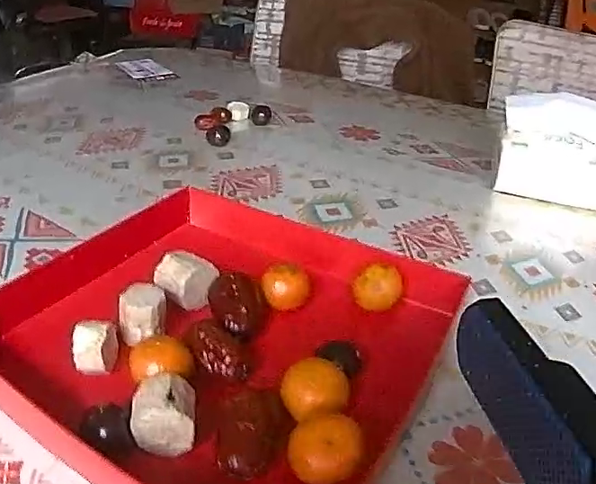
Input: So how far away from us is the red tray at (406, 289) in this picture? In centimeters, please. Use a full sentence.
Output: The red tray at (406, 289) appears at a camera distance of 37.6 cm.
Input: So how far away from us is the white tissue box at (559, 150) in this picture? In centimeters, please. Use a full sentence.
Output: The white tissue box at (559, 150) appears at a camera distance of 51.1 cm.
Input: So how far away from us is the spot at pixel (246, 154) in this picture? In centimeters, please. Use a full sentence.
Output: The spot at pixel (246, 154) appears at a camera distance of 58.9 cm.
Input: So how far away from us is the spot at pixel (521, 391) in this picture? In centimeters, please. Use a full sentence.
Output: The spot at pixel (521, 391) appears at a camera distance of 9.0 cm.
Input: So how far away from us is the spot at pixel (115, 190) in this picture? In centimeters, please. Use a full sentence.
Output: The spot at pixel (115, 190) appears at a camera distance of 49.0 cm.
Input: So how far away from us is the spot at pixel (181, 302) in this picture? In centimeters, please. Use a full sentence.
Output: The spot at pixel (181, 302) appears at a camera distance of 34.2 cm.
